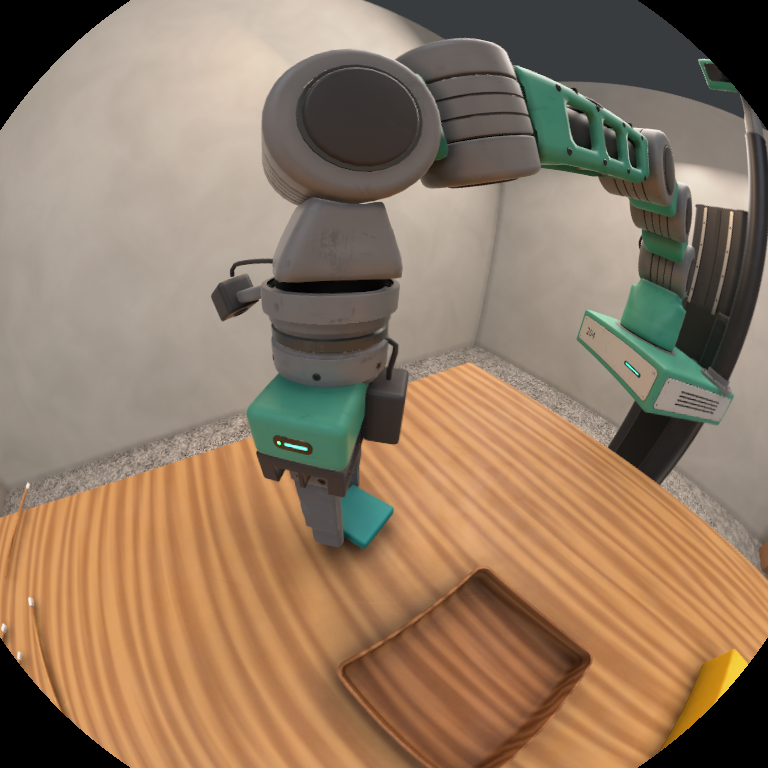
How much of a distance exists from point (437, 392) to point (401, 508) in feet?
0.741

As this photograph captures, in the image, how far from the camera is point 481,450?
33.3 centimetres

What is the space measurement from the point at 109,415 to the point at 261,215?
1.242 m

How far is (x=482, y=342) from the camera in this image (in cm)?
243.8

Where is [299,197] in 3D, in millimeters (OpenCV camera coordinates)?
(-37, -83, 100)

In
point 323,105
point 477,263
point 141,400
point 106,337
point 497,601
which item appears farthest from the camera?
point 477,263

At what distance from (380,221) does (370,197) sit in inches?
0.43

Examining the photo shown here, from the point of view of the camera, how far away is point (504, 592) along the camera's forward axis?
16.2 cm

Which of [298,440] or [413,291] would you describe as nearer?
[298,440]

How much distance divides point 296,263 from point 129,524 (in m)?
0.316

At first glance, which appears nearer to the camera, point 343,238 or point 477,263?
point 343,238

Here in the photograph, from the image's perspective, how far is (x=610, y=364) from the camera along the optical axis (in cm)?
40.1

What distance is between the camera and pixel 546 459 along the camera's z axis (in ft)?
1.049

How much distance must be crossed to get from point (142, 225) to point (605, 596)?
1570mm

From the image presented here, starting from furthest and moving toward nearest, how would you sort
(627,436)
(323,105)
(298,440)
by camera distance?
(627,436)
(298,440)
(323,105)

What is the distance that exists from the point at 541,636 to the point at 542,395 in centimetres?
201.3

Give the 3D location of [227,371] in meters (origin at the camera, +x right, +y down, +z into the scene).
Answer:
(-0.801, -0.064, 1.265)

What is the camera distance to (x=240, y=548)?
19.6cm

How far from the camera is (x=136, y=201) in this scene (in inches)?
24.27

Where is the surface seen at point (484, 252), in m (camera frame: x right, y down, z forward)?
(0.825, -1.080, 2.000)

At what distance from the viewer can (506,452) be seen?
1.085ft

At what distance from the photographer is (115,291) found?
733mm
